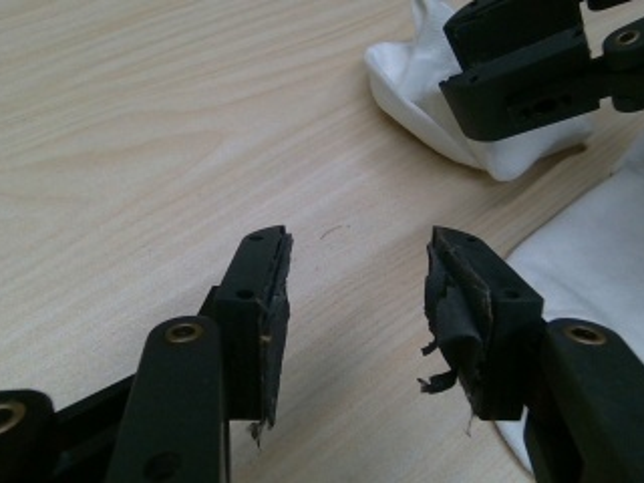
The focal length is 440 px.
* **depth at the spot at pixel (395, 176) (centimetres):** 17.3
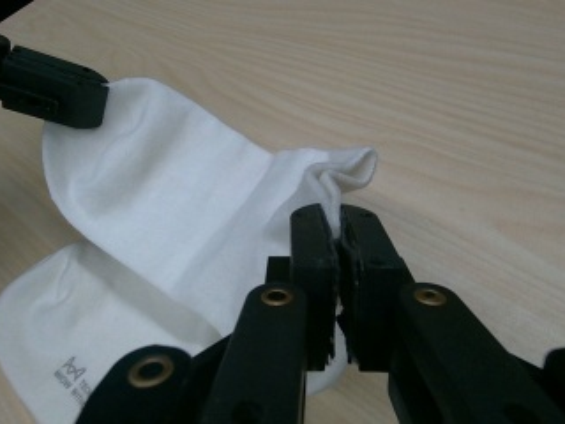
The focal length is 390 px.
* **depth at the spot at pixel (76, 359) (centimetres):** 18.4
